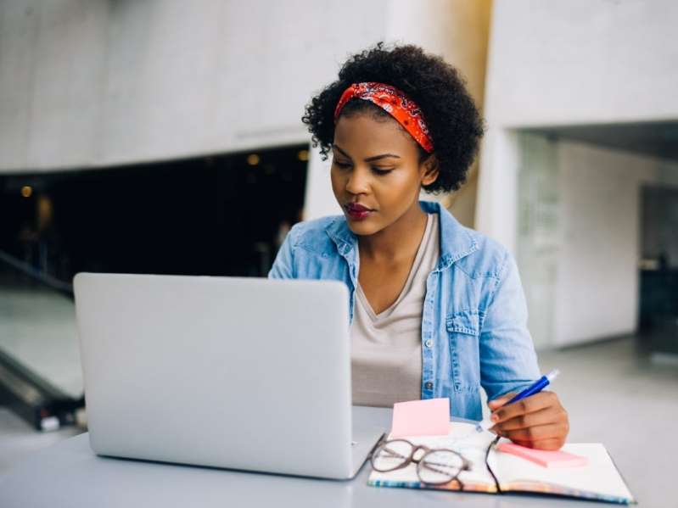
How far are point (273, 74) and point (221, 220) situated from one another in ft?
19.3

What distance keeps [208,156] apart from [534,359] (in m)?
6.57

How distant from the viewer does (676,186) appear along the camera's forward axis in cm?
1051

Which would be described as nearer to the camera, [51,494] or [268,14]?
[51,494]

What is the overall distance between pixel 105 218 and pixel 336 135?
1411 cm

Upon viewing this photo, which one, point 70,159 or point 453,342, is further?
point 70,159

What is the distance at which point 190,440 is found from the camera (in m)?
0.90

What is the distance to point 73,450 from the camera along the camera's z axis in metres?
1.06

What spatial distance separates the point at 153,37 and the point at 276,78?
2.59 m

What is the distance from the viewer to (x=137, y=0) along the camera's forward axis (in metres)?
8.30

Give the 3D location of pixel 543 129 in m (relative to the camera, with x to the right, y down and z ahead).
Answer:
(2.14, -1.31, 6.24)

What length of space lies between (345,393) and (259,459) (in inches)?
7.2

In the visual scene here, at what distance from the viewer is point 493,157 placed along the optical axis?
241 inches

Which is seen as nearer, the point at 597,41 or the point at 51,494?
the point at 51,494

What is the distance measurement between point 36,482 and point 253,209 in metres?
11.7

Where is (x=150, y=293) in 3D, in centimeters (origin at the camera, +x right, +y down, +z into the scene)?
(-28, 6, 87)

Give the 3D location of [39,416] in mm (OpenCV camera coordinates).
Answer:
(-2391, 1300, 4758)

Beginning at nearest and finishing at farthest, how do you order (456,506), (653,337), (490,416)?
(456,506) < (490,416) < (653,337)

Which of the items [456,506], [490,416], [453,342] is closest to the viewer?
[456,506]

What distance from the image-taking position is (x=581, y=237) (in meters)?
7.86

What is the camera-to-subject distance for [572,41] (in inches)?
218

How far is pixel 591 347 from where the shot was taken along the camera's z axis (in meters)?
7.80

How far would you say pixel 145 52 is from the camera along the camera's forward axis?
8125mm
